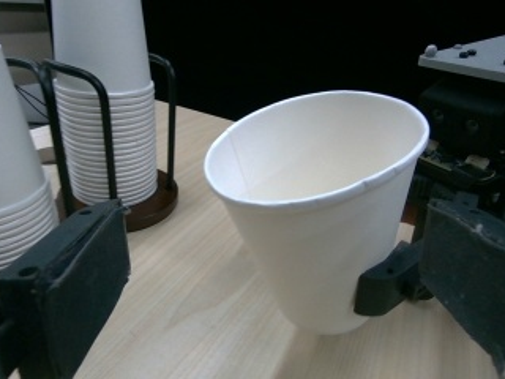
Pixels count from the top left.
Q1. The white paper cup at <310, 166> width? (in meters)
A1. Roughly 0.075 meters

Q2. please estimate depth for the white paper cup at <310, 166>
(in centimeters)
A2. Roughly 16.6 centimeters

